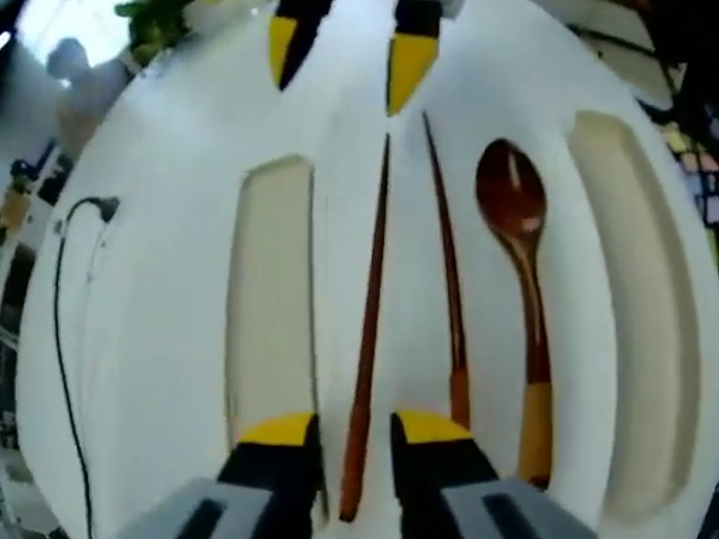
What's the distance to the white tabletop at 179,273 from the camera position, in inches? About 7.7 in.
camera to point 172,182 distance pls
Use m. About 0.250 m from the camera.
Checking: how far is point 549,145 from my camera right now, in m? Depth: 0.154 m.
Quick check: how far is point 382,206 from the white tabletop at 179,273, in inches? Straight line: 6.2 in.
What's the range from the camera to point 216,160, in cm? Roughly 23.6 cm.
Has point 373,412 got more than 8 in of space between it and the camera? no
